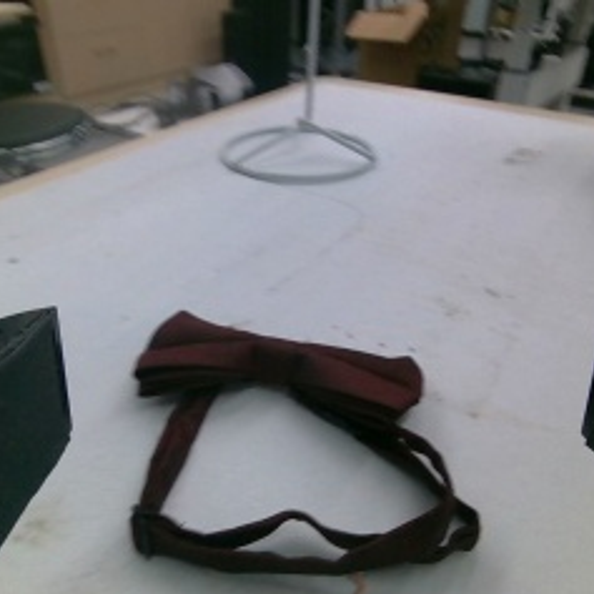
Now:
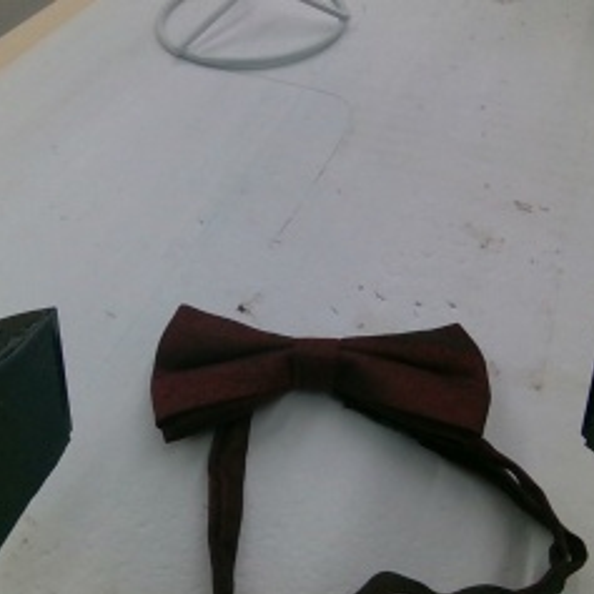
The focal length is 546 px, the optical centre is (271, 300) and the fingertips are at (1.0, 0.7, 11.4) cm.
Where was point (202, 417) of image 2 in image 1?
[174, 377]
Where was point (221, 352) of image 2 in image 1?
[201, 337]
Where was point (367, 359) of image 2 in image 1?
[318, 355]
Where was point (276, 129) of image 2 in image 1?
[297, 220]
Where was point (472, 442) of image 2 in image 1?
[391, 420]
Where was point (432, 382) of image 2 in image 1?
[370, 379]
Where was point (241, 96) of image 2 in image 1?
[275, 198]
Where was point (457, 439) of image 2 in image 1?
[378, 417]
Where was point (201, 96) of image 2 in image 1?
[243, 194]
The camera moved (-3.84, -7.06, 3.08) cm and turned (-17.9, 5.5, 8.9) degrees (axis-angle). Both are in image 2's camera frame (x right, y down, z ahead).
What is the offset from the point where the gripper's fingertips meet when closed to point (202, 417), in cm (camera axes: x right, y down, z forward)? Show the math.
In image 1: (174, 377)
Lens distortion: small
Without the rotation = (174, 377) rotated by (17.9, -5.5, -8.9) degrees = (119, 224)
Disparity in y = 224 − 417 = -193 px
Pixels from centre = 224 − 300 = -76 px
Depth = (focal length × move down − pixels from centre × move ahead) / disparity = (546 × (-7.06) − (-76) × 3.08) / (-193) = (-3854.76 − (-234.08)) / (-193) = -3620.68 / (-193) = 18.8 cm
Right of the camera = (x − centre x) × depth / focal length = (202 − 271) × 18.8 / 546 = -2.4 cm
Down from the camera = (y − centre y) × depth / focal length = (417 − 300) × 18.8 / 546 = 4.0 cm
From the fingertips = (right, down, depth) − fingertips = (-2.4, 4.0, 18.8) − (1.0, 0.7, 11.4) = (-3.4, 3.3, 7.4) cm
Between the fingers? no
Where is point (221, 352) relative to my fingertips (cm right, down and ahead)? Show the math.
In image 1: (201, 337)
Lens distortion: small
Without the rotation = (201, 337) rotated by (17.9, -5.5, -8.9) degrees = (137, 179)
Disparity in y = 179 − 352 = -173 px
Pixels from centre = 179 − 300 = -121 px
Depth = (focal length × move down − pixels from centre × move ahead) / disparity = (546 × (-7.06) − (-121) × 3.08) / (-173) = (-3854.76 − (-372.68)) / (-173) = -3482.08 / (-173) = 20.1 cm
Right of the camera = (x − centre x) × depth / focal length = (221 − 271) × 20.1 / 546 = -1.8 cm
Down from the camera = (y − centre y) × depth / focal length = (352 − 300) × 20.1 / 546 = 1.9 cm
From the fingertips = (right, down, depth) − fingertips = (-1.8, 1.9, 20.1) − (1.0, 0.7, 11.4) = (-2.8, 1.2, 8.7) cm
Between the fingers? no
